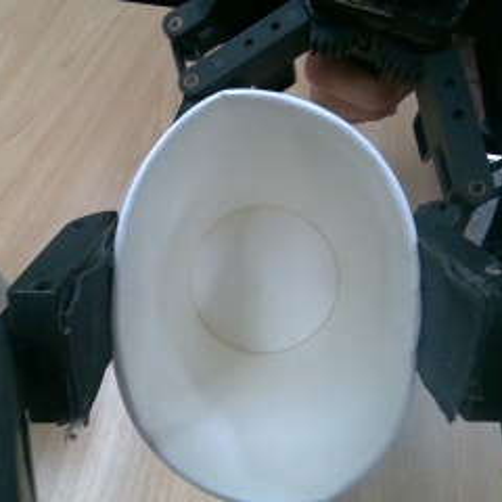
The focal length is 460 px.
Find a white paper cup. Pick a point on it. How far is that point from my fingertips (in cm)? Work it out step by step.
Where the fingertips would meet: at (266, 259), depth ≈ 11.2 cm
White paper cup: at (266, 275), depth ≈ 13.3 cm
Forward = object depth - fingertip depth = 13.3 - 11.2 = 2.1 cm
Right of the fingertips ≈ 0.2 cm
Down from the fingertips ≈ 0.5 cm
Straight-line distance = sqrt(forward^2 + right^2 + down^2) = sqrt(2.1^2 + 0.2^2 + 0.5^2) = 2.2 cm
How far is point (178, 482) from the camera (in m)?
0.210
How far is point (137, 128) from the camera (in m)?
0.344
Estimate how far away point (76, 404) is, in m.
0.078
